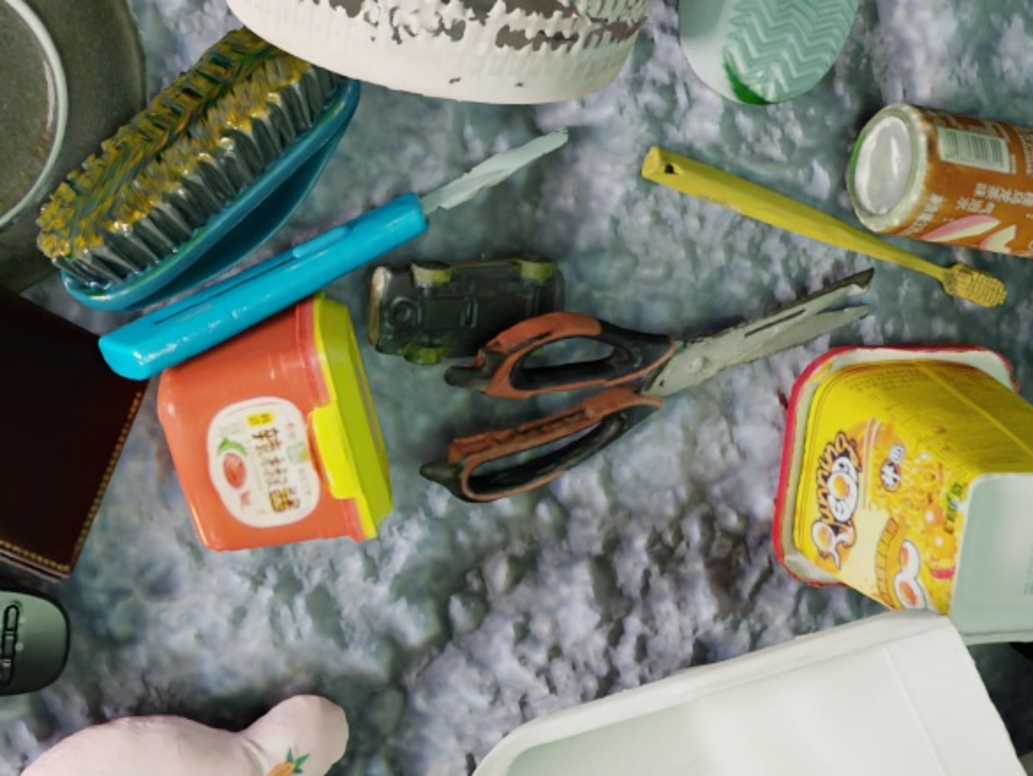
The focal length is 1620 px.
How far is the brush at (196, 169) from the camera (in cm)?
63.1
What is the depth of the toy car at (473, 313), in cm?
68.0
